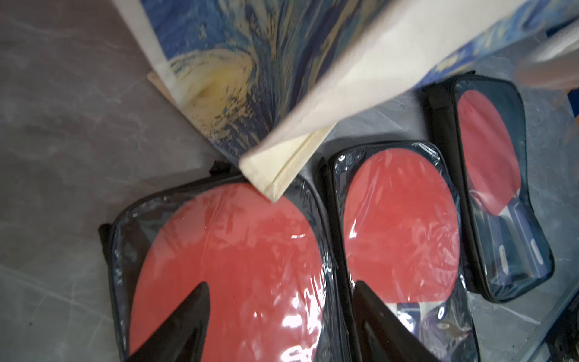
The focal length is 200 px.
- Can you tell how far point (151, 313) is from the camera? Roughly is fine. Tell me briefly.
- About 15 centimeters.
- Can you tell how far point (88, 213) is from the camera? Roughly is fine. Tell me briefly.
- About 16 centimeters.
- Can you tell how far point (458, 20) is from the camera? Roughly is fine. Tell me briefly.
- About 7 centimeters.
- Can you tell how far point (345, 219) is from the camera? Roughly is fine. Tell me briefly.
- About 20 centimeters.
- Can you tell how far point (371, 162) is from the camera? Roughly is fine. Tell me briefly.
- About 22 centimeters.
